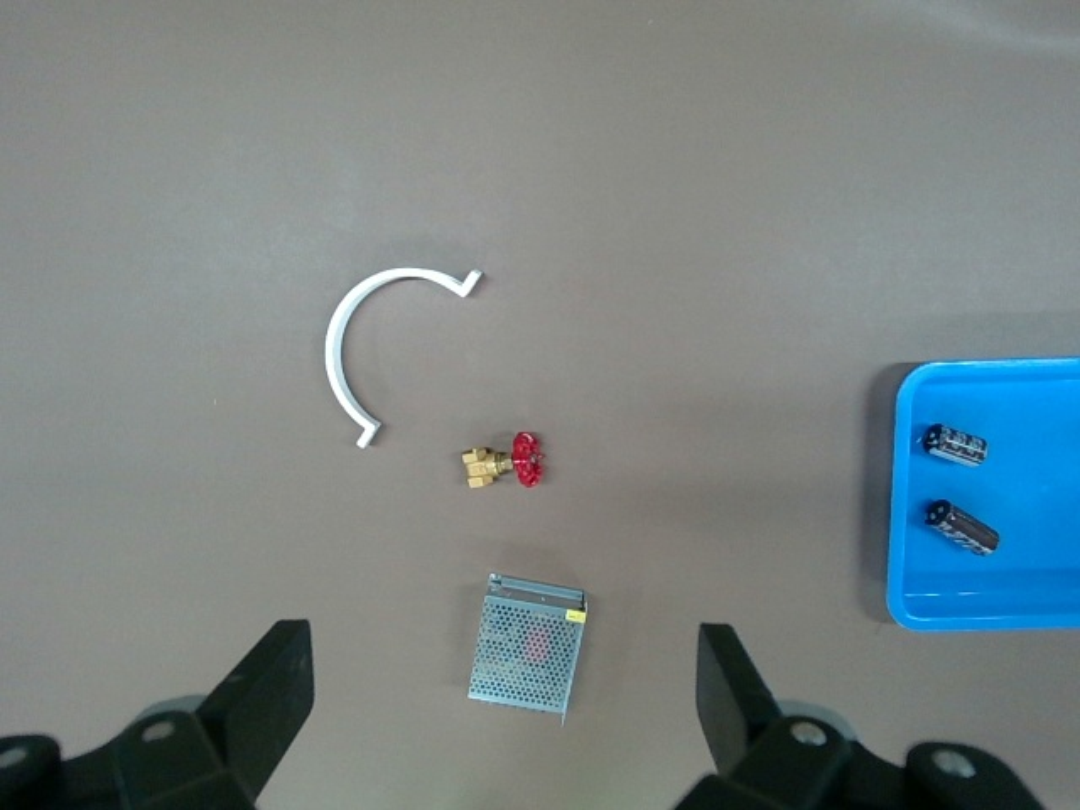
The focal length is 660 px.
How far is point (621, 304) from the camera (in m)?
0.623
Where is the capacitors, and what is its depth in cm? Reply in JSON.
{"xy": [955, 442], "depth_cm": 61.1}
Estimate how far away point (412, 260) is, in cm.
61.8
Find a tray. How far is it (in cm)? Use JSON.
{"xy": [1040, 387], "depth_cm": 62.8}
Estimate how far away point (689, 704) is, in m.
0.680
